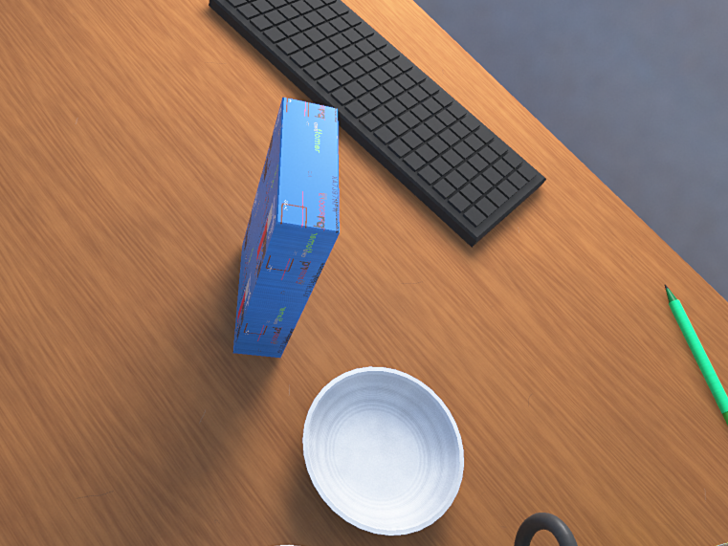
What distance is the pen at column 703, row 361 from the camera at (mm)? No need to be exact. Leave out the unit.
588
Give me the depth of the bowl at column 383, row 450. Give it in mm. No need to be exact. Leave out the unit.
455
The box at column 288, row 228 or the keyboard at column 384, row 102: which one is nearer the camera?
box
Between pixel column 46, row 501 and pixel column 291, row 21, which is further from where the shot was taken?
pixel column 291, row 21
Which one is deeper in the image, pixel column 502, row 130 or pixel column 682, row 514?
pixel column 502, row 130
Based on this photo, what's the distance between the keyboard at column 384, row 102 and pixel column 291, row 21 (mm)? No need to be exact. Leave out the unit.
129
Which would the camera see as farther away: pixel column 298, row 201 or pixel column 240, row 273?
pixel column 240, row 273
